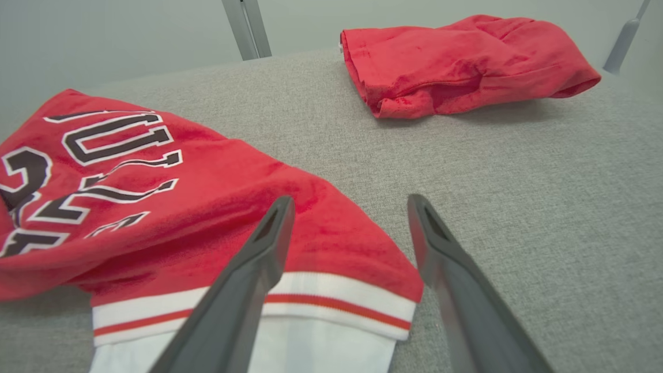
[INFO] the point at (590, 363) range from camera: 0.111 metres
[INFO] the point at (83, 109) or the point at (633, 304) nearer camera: the point at (633, 304)
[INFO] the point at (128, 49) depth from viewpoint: 0.570 metres
